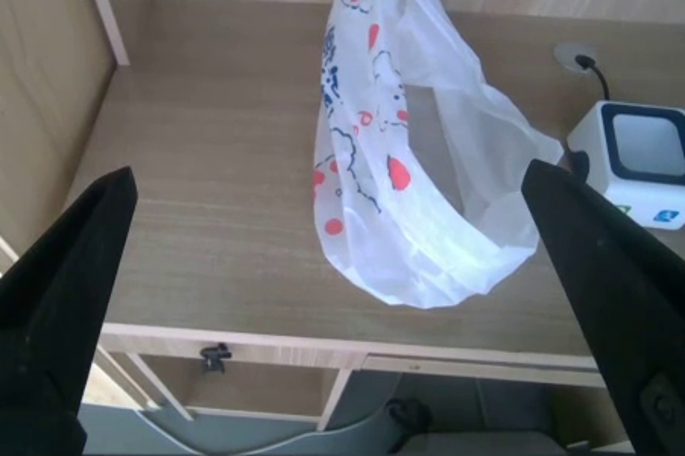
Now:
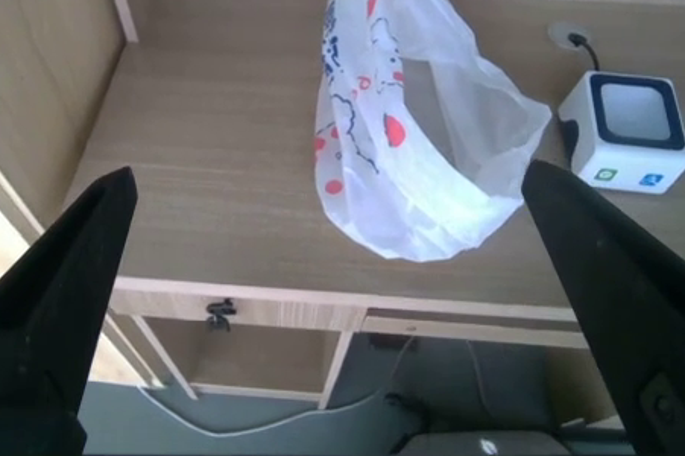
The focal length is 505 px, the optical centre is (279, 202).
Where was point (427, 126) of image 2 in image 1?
[431, 164]
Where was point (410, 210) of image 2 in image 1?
[415, 255]
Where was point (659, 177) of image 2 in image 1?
[675, 213]
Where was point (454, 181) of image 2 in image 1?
[462, 230]
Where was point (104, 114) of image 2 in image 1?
[92, 144]
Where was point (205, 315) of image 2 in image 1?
[200, 357]
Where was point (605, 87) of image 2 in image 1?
[617, 118]
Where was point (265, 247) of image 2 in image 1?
[261, 289]
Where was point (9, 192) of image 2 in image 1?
out of view
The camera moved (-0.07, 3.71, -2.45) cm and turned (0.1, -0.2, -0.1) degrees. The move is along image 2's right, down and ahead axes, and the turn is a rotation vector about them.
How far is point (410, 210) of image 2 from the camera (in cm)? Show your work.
In image 1: (415, 255)
Lens distortion: small
With the camera's turn undone = (415, 255) rotated by (-0.1, 0.2, 0.1) degrees = (417, 256)
Disparity in y = 256 - 210 = 46 px
Pixels from centre = 256 - 202 = 54 px
Depth = (focal length * move down - pixels from centre * move ahead) / disparity = (505 * 3.71 - 54 * (-2.45)) / 46 = (1873.55 - (-132.3)) / 46 = 2005.85 / 46 = 43.6 cm
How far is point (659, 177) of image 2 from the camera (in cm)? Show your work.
In image 1: (675, 213)
Lens distortion: small
With the camera's turn undone = (675, 213) rotated by (-0.1, 0.2, 0.1) degrees = (678, 215)
Disparity in y = 215 - 177 = 38 px
Pixels from centre = 215 - 202 = 13 px
Depth = (focal length * move down - pixels from centre * move ahead) / disparity = (505 * 3.71 - 13 * (-2.45)) / 38 = (1873.55 - (-31.85)) / 38 = 1905.4 / 38 = 50.1 cm
